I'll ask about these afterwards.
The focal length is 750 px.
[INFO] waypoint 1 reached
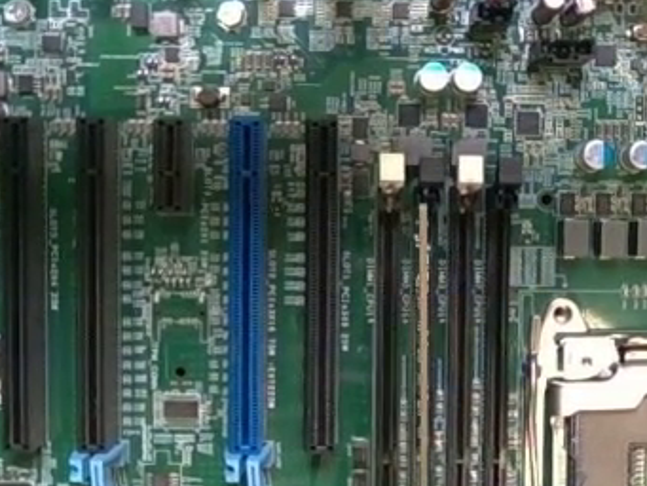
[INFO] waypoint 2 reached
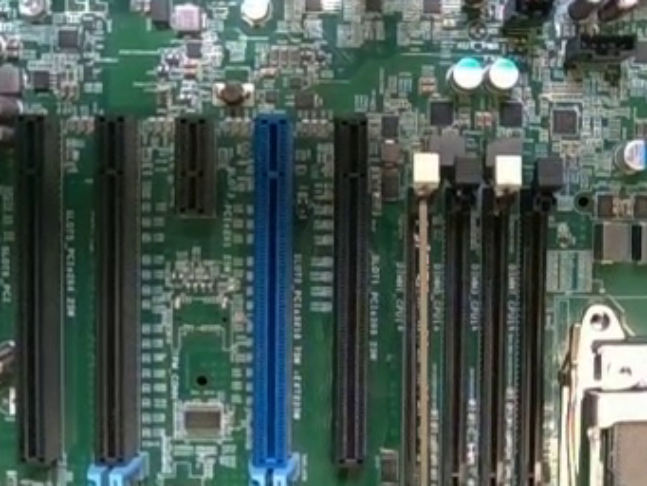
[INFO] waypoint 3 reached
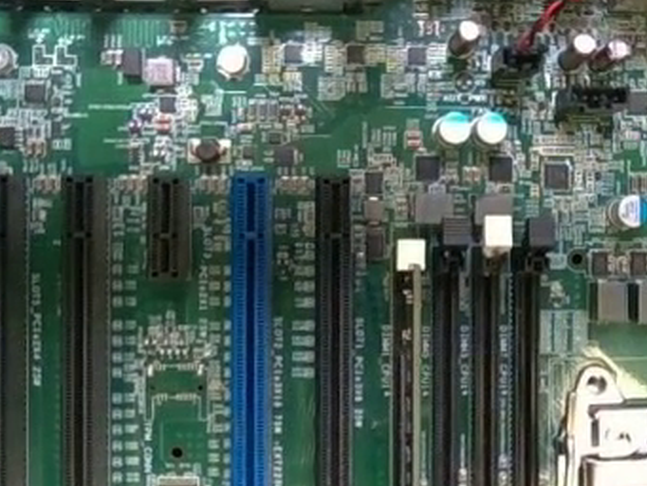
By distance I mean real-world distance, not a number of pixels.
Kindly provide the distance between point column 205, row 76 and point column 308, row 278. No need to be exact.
Around 6 cm
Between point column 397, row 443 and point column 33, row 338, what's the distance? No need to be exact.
Around 10 cm
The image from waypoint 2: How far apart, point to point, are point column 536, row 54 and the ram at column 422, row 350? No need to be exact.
Around 9 cm
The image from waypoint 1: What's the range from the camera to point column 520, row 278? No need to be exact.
Around 21 cm
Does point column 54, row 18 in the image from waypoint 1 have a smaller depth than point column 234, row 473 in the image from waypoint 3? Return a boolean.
False
